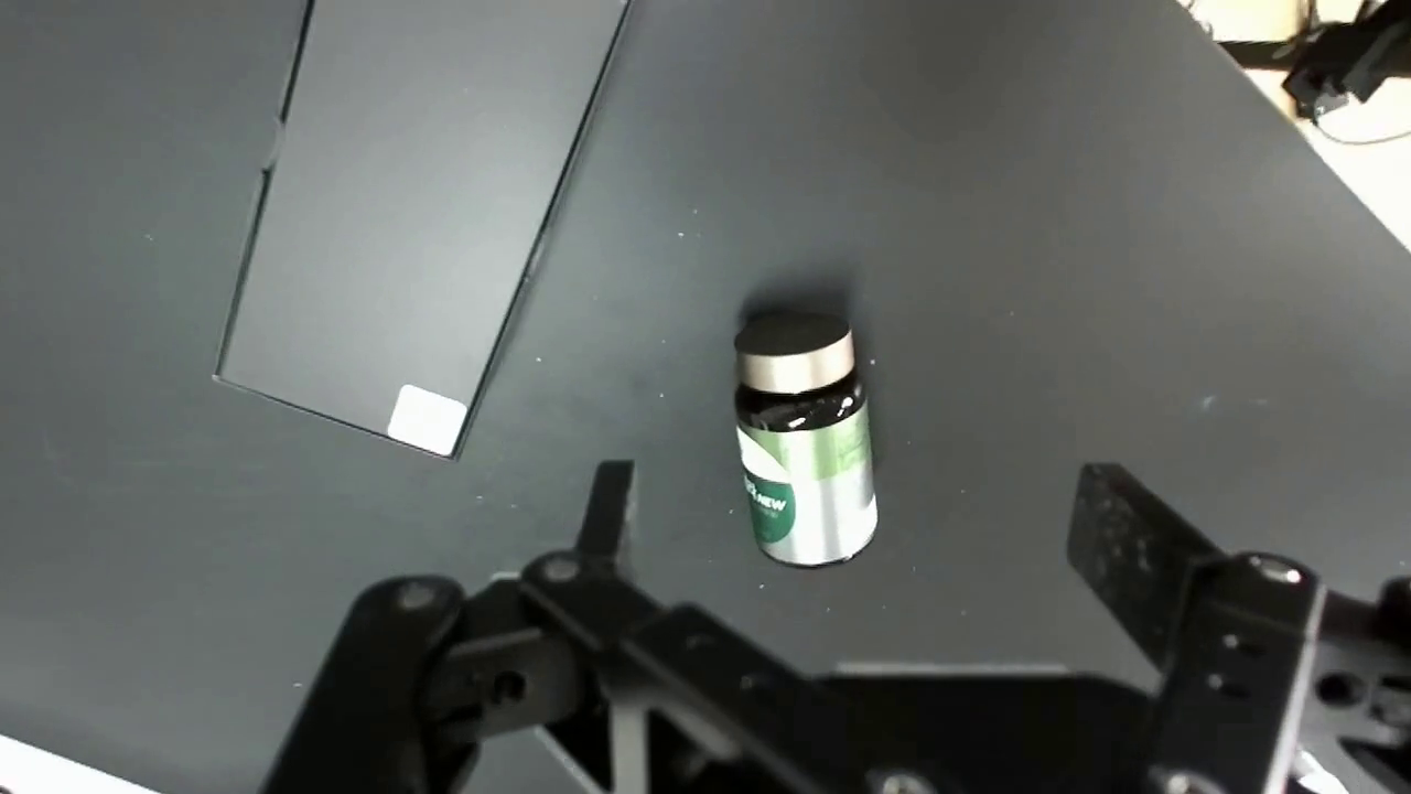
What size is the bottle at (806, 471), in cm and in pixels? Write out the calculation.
Real span ~ 12.8 cm
Edge pixels: (794, 311), (814, 565)
Span in pixels = sqrt((814 - 794)**2 + (565 - 311)**2) = 255 px
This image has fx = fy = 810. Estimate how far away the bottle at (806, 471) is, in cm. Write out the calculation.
Distance = focal length * real span / span in pixels = 810 * 12.8 / 255 = 40.7 cm
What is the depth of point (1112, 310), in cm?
42.6
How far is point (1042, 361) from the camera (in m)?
0.435
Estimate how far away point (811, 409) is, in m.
0.375
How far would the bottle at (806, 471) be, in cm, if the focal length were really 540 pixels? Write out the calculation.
Distance = focal length * real span / span in pixels = 540 * 12.8 / 255 = 27.1 cm
